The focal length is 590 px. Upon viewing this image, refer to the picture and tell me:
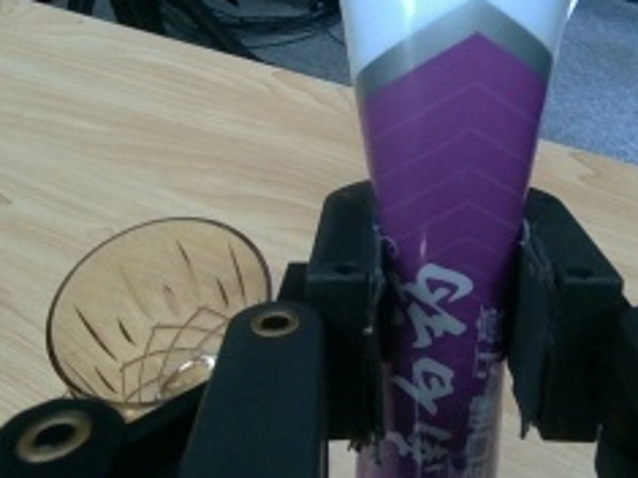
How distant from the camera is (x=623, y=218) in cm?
34.5

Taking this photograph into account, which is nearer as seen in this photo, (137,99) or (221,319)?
(221,319)

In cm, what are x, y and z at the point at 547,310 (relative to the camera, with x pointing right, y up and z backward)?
(2.9, -0.9, -7.4)

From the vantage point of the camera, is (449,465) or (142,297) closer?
(449,465)

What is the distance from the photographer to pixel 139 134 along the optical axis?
1.422 ft

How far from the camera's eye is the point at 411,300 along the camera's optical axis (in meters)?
0.086

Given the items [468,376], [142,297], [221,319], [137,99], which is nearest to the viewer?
[468,376]

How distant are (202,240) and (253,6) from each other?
157.0cm

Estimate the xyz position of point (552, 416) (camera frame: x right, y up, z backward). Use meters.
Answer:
(0.032, -0.024, -0.078)

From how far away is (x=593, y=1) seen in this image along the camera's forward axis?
1.585 meters

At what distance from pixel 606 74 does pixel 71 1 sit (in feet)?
4.236

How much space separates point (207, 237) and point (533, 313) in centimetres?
17.9

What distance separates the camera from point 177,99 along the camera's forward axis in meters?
0.456

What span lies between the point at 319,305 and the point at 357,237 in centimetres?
1.3

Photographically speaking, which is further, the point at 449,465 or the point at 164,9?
the point at 164,9

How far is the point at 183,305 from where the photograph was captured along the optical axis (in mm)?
279

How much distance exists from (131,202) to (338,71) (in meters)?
1.174

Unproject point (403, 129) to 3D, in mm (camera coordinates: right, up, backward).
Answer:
(11, 15, -77)

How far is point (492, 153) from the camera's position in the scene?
76 mm

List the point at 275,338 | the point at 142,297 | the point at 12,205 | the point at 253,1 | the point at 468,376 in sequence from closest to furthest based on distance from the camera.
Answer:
1. the point at 275,338
2. the point at 468,376
3. the point at 142,297
4. the point at 12,205
5. the point at 253,1

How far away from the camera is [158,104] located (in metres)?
0.455

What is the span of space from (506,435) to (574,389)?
216 mm

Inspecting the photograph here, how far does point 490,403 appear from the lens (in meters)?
0.093
